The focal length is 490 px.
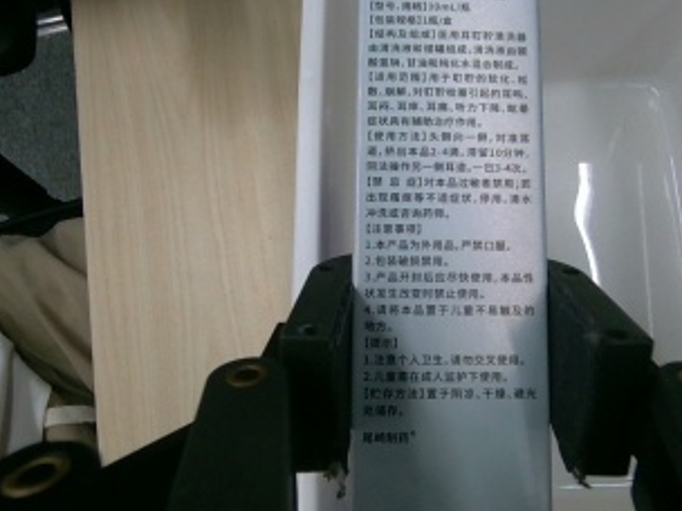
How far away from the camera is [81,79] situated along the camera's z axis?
335 mm

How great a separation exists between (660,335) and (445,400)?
0.679ft

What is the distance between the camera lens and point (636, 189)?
0.805ft

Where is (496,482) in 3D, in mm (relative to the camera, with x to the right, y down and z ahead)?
(26, 37, 77)

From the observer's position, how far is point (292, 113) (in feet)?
0.988

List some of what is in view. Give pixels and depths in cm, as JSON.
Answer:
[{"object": "printed carton", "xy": [445, 214], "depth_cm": 8.4}]

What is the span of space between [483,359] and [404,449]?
0.065 ft

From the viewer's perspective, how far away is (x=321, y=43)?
0.481ft

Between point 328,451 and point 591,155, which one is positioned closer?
point 328,451

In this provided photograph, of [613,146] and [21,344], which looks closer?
[613,146]

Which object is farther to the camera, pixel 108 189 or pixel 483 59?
pixel 108 189

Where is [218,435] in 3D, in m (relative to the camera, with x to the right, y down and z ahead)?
(-0.014, 0.021, 0.058)

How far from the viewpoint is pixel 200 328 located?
0.924ft

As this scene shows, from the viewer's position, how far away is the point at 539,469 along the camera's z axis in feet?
0.252

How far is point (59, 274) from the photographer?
0.390 m

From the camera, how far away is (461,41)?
0.087 m

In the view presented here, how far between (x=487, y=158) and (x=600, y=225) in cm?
19.7

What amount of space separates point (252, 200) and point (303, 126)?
151 mm
